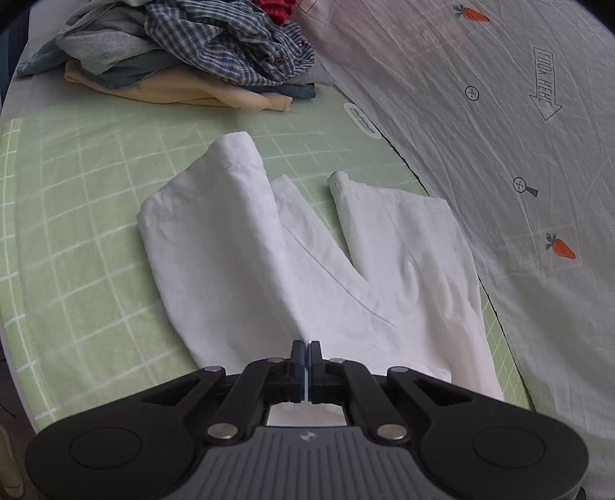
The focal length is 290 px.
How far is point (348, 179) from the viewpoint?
0.331 meters

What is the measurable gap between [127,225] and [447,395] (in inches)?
9.95

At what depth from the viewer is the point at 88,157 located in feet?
0.676

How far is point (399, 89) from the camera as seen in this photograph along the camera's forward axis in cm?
44.6

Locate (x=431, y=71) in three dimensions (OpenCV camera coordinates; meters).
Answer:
(0.237, -0.395, 0.391)

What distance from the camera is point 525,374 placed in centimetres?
47.0

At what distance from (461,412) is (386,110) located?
569 mm

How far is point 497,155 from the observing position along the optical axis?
0.402 metres

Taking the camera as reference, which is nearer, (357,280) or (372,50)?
(357,280)

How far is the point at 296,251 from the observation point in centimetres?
28.0

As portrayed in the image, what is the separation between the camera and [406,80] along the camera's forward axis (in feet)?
1.405

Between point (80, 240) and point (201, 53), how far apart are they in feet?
0.718

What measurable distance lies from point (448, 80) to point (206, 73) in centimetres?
42.4

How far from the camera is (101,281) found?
184 millimetres

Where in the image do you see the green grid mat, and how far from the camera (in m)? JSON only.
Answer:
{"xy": [88, 239], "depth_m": 0.188}

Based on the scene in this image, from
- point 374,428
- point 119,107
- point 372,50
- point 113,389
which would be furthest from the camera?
point 372,50

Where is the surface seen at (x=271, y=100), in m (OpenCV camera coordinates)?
(-0.045, -0.247, 0.331)

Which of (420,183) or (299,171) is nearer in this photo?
(299,171)

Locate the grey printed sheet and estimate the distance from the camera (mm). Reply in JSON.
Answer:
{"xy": [519, 135], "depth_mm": 355}
